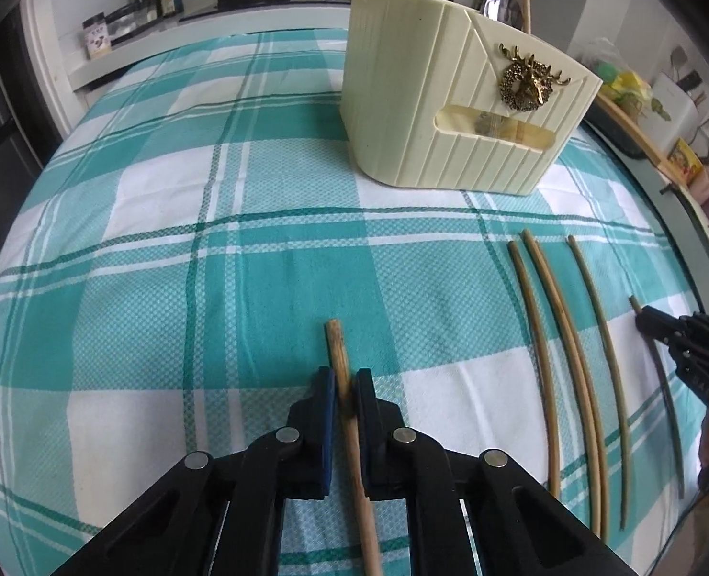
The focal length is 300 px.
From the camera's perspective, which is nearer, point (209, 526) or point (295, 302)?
point (209, 526)

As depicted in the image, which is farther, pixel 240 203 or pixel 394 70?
pixel 240 203

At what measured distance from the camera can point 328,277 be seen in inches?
5.68

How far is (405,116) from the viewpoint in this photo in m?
0.137

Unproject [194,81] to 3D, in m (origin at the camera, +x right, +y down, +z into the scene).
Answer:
(-0.191, -0.257, 0.256)

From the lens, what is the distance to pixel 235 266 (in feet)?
0.462

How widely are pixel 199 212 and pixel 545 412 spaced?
0.224m

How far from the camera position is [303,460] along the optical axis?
2.77 inches

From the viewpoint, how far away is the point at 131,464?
86 mm

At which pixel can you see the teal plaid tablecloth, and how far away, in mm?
(153,254), 138 mm

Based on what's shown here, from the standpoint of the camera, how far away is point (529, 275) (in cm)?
16.3

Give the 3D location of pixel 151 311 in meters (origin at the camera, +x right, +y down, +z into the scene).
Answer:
(-0.102, 0.011, 0.123)

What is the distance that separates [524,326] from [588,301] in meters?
0.076

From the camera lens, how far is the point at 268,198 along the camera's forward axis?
0.165 metres

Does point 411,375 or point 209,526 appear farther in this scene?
point 411,375

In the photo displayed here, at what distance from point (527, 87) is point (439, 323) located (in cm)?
14.0

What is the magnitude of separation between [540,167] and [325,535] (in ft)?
0.839

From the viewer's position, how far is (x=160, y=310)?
0.407 feet
